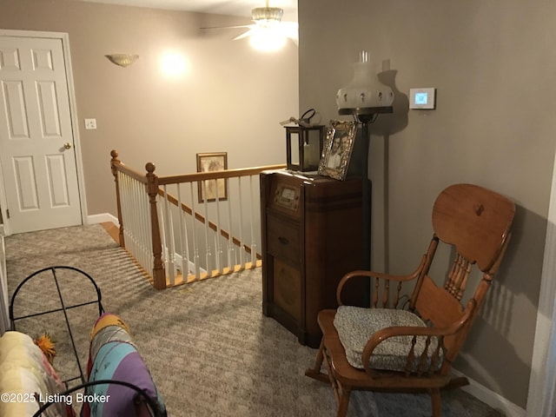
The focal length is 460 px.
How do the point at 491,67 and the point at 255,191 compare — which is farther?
the point at 255,191

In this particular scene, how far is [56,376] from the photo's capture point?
4.91ft

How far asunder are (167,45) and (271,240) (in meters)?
3.41

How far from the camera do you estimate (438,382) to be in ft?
5.65

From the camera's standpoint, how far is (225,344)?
8.57 ft

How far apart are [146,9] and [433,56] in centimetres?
394

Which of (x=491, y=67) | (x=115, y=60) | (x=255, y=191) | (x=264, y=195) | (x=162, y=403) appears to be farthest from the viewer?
(x=255, y=191)

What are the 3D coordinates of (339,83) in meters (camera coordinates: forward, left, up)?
(2.68, -0.36, 0.73)

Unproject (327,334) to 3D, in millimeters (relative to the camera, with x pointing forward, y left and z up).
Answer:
(1950, -209, -538)

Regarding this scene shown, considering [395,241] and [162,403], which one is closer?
[162,403]

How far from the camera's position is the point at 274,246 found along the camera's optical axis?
108 inches

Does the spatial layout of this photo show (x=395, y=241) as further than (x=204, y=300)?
No

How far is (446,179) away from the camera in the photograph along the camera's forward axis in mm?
2115

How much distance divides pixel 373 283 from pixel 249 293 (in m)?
1.04

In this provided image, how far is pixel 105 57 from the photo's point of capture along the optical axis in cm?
493

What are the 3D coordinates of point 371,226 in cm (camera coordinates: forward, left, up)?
(259, -53, -10)

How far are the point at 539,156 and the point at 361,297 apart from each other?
1235mm

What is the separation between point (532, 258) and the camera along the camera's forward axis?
178 centimetres

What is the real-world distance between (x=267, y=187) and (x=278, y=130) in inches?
137

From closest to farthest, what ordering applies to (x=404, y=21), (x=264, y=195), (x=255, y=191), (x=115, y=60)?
1. (x=404, y=21)
2. (x=264, y=195)
3. (x=115, y=60)
4. (x=255, y=191)

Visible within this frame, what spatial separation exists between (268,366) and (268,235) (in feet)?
2.54

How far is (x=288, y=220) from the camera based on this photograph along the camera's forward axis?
2564 millimetres

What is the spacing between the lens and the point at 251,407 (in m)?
2.06
